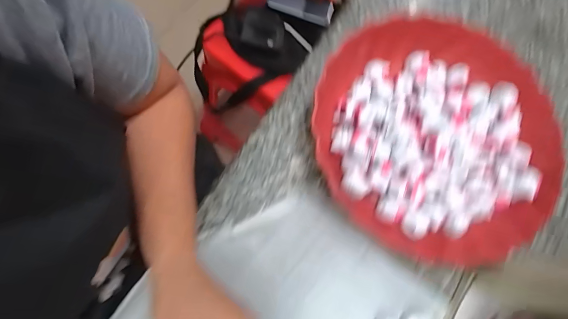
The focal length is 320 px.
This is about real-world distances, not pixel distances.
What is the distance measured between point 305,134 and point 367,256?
13.3 centimetres

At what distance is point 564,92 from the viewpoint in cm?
37.8

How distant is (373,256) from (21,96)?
0.909ft

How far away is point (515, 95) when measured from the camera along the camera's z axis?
1.044 feet

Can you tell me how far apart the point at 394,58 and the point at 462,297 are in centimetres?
24.4

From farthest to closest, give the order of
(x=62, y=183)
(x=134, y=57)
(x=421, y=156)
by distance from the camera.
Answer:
1. (x=421, y=156)
2. (x=134, y=57)
3. (x=62, y=183)

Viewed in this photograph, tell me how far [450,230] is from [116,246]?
28.2 cm

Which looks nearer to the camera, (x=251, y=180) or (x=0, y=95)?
(x=0, y=95)

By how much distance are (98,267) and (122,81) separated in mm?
139

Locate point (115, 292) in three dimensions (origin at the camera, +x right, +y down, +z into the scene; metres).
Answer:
(-0.143, 0.114, 0.285)

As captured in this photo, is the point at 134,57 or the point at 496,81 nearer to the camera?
the point at 134,57

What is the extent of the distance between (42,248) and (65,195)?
32 mm

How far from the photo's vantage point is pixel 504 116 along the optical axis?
31.5 cm

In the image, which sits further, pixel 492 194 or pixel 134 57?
pixel 492 194

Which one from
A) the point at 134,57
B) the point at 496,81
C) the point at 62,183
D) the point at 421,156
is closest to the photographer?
the point at 62,183

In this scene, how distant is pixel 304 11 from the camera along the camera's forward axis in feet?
2.029

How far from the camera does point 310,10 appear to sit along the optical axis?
62.4cm

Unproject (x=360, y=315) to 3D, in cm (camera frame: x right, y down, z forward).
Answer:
(6.7, 13.6, 27.7)

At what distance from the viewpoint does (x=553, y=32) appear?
39.9cm

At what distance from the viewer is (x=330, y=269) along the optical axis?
0.949ft

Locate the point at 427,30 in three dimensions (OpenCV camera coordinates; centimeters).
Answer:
(15.2, -13.6, 32.7)

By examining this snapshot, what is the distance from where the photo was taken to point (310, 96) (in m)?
0.340

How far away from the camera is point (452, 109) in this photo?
311mm
